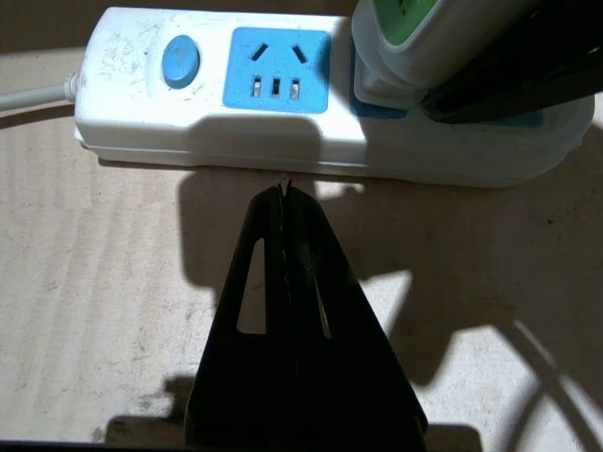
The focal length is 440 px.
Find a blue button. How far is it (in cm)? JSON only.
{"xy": [181, 61], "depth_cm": 14.0}
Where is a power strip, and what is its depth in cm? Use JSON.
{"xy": [217, 132], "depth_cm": 14.1}
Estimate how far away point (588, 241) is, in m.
0.146
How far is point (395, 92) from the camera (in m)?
0.123
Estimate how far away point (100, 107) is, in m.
0.143
